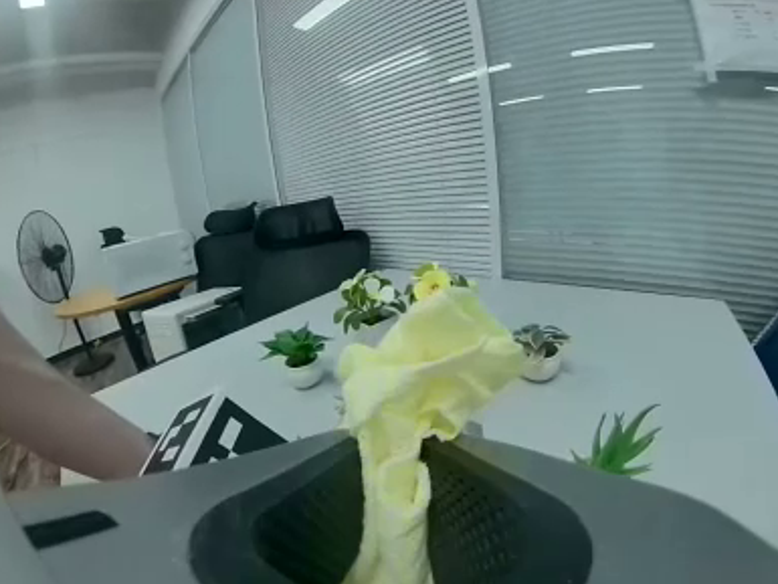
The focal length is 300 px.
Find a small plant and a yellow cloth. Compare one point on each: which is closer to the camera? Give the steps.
Small plant: pixel (298, 346), depth: about 44.8 cm
Yellow cloth: pixel (435, 376), depth: about 9.8 cm
Compare the depths: 9.8 < 44.8
Closer: yellow cloth
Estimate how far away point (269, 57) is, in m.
1.262
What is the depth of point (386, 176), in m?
1.045
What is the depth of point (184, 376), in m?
0.511
